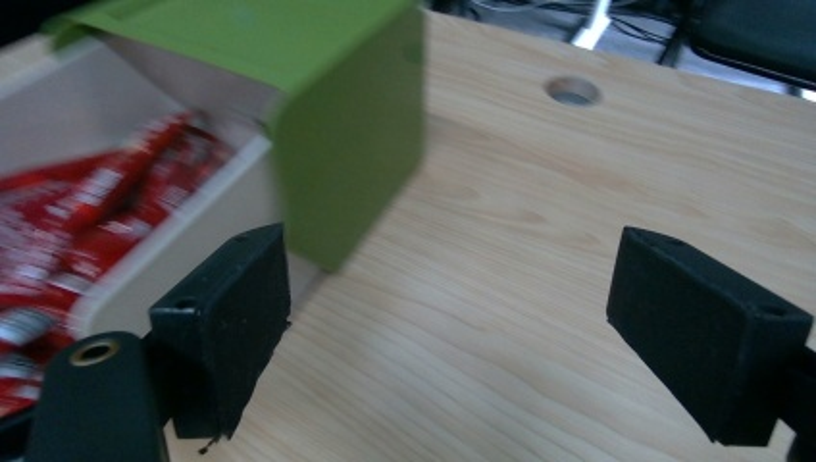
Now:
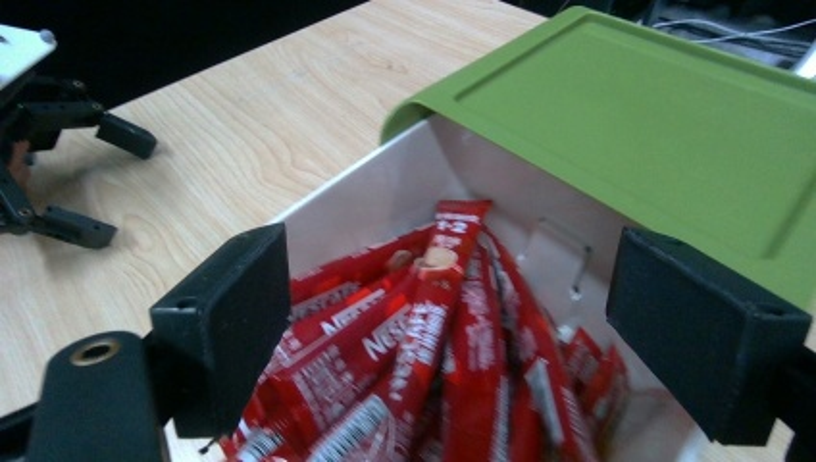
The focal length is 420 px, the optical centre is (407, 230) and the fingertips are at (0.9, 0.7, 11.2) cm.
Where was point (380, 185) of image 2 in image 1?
[73, 101]
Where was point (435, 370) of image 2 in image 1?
[111, 209]
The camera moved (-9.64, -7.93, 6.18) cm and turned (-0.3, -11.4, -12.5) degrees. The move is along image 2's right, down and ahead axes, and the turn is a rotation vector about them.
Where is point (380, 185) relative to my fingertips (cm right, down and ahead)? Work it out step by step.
In image 1: (73, 101)
Lens distortion: small
With the camera's turn undone = (73, 101) rotated by (0.3, 11.4, 12.5) degrees = (221, 61)
Shift in x = 221 - 380 = -159 px
Pixels from centre = 221 - 407 = -186 px
Depth = (focal length * move right - pixels from centre * move ahead) / shift = (420 * (-9.64) - (-186) * 6.18) / (-159) = (-4048.8 - (-1149.48)) / (-159) = -2899.32 / (-159) = 18.2 cm
Right of the camera = (x - centre x) * depth / focal length = (380 - 407) * 18.2 / 420 = -1.2 cm
Down from the camera = (y - centre y) * depth / focal length = (185 - 230) * 18.2 / 420 = -1.9 cm
Offset = (right, down, depth) - fingertips = (-1.2, -1.9, 18.2) - (0.9, 0.7, 11.2) = (-2.1, -2.6, 7.0) cm
Is that point where the fingertips would close? no
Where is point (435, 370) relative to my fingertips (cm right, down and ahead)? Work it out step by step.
In image 1: (111, 209)
Lens distortion: small
With the camera's turn undone = (111, 209) rotated by (0.3, 11.4, 12.5) degrees = (231, 161)
Shift in y = 161 - 370 = -209 px
Pixels from centre = 161 - 230 = -69 px
Depth = (focal length * move down - pixels from centre * move ahead) / shift = (420 * (-7.93) - (-69) * 6.18) / (-209) = (-3330.6 - (-426.42)) / (-209) = -2904.18 / (-209) = 13.9 cm
Right of the camera = (x - centre x) * depth / focal length = (435 - 407) * 13.9 / 420 = 0.9 cm
Down from the camera = (y - centre y) * depth / focal length = (370 - 230) * 13.9 / 420 = 4.6 cm
Offset = (right, down, depth) - fingertips = (0.9, 4.6, 13.9) - (0.9, 0.7, 11.2) = (0.0, 3.9, 2.7) cm
Is that point where the fingertips would close? no
